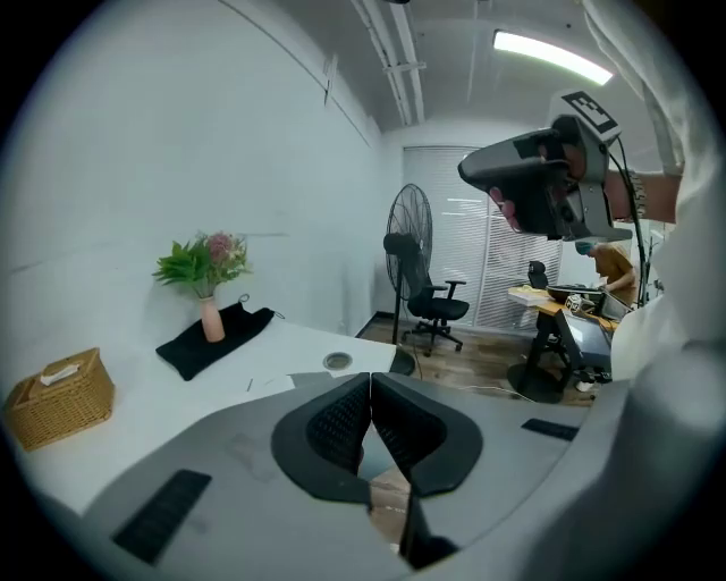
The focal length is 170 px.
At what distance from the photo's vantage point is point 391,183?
193.3cm

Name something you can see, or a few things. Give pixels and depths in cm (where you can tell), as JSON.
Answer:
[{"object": "table", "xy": [193, 397]}, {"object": "notebook", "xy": [277, 382], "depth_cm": 27.9}]

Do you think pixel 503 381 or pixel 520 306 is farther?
pixel 520 306

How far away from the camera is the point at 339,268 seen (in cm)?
129.5

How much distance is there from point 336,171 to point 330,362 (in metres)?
1.236

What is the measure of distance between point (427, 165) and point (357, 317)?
1.997 meters

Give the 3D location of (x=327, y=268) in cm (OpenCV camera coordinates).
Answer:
(-26.2, -14.0, 113.1)

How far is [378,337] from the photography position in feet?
5.962

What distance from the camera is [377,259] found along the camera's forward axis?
84.71 inches

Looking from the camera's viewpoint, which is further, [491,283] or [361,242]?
[491,283]

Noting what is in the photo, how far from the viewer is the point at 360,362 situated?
0.359m

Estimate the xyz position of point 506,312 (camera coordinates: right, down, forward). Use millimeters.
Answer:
(1763, 296, 1796)

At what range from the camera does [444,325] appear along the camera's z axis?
1657 mm

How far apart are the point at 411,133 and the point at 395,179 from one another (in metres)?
0.697

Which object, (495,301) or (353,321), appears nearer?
(353,321)

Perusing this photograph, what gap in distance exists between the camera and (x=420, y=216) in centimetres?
107.5

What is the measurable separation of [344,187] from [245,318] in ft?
3.756

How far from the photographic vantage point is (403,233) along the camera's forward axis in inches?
44.98
